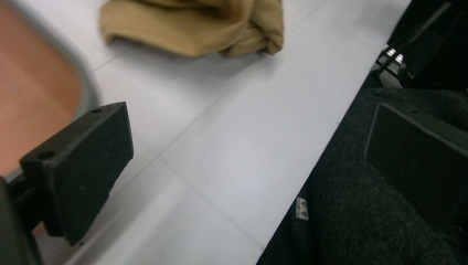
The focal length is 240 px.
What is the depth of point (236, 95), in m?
0.235
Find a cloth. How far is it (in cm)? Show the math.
Location: (193, 28)
Edges: (100, 28), (283, 28)
Apparent span = 283 - 100 = 183 px
Physical span ≈ 16.7 cm
Distance = focal length * physical span / apparent span = 240 * 16.7 / 183 = 21.9 cm
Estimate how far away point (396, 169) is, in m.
0.077
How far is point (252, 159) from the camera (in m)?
0.211
